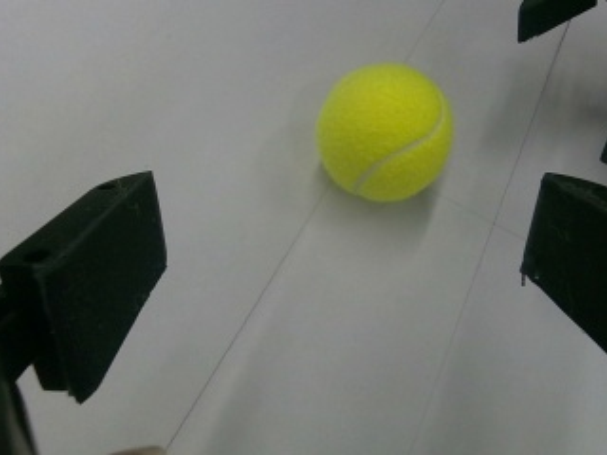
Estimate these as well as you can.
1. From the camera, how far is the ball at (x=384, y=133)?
7.0 inches
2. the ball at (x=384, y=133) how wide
2.5 inches
